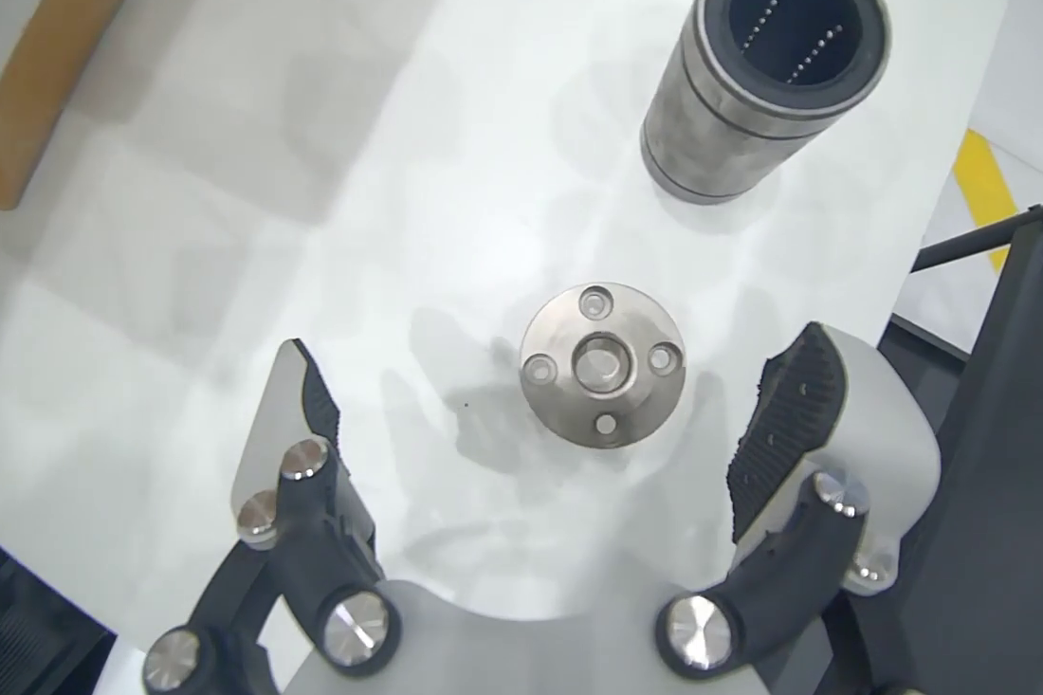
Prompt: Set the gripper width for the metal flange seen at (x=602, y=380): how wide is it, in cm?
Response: ~5.6 centimetres

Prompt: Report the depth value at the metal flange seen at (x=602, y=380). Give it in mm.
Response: ~157 millimetres

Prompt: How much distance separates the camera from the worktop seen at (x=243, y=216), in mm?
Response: ~183 millimetres

